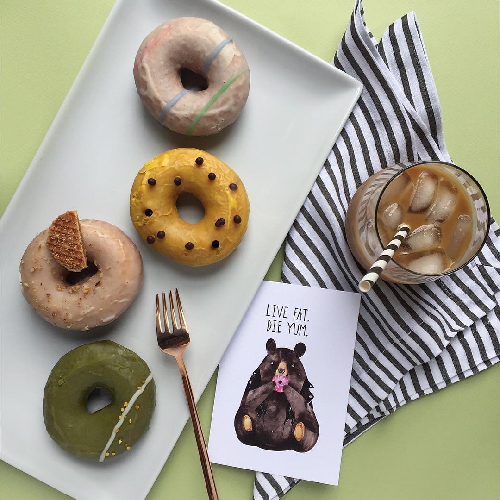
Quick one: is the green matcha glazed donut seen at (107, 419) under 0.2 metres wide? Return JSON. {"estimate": true}
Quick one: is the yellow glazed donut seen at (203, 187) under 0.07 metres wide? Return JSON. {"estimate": false}
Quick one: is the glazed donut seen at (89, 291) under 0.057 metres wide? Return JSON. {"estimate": false}
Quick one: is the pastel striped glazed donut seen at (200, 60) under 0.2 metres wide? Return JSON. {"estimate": true}
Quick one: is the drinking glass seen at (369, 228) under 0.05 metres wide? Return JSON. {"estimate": false}
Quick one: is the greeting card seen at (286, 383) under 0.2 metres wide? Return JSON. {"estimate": true}
